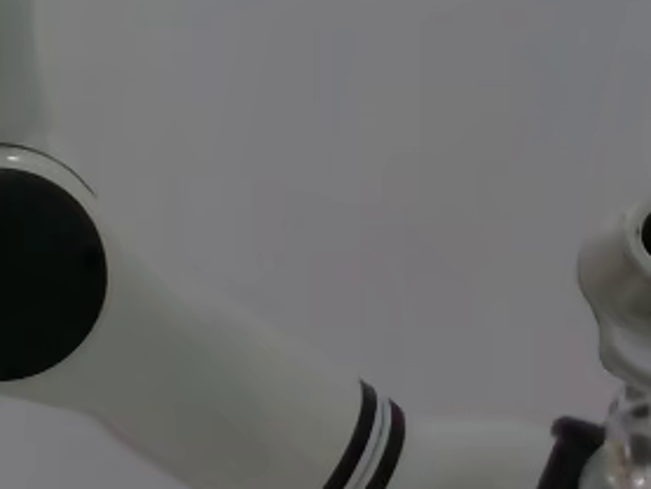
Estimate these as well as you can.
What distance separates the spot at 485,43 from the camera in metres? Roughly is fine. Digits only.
0.68
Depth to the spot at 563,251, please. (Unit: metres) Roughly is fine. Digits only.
0.68
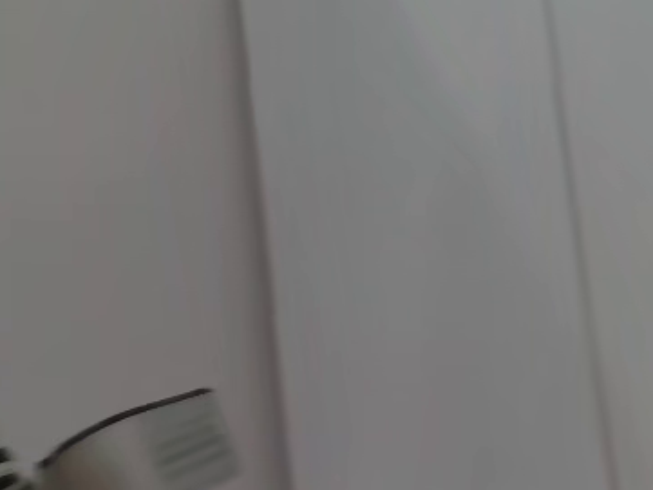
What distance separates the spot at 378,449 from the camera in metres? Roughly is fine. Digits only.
0.77
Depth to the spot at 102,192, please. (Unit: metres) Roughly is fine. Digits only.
0.90
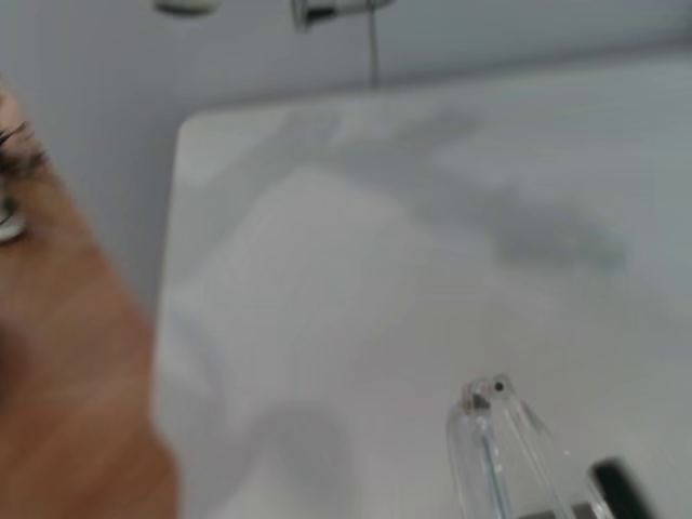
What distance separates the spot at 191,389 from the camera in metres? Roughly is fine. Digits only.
0.48
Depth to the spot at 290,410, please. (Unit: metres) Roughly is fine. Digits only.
0.46
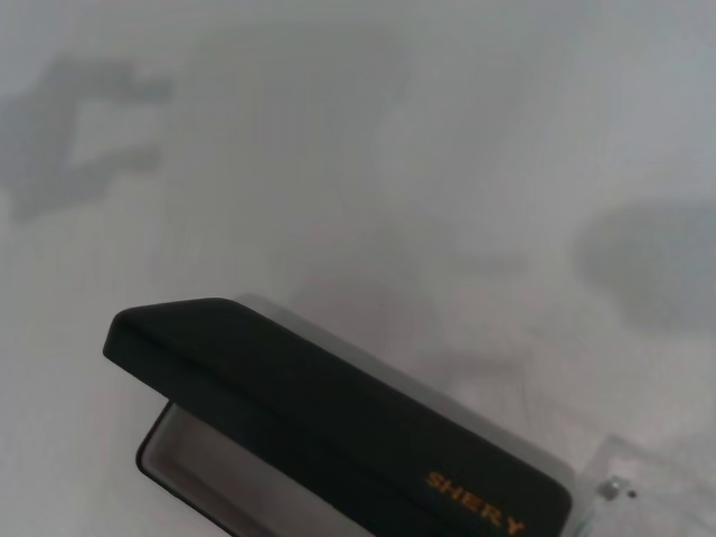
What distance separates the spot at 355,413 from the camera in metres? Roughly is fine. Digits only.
0.24
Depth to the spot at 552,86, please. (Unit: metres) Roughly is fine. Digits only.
0.32
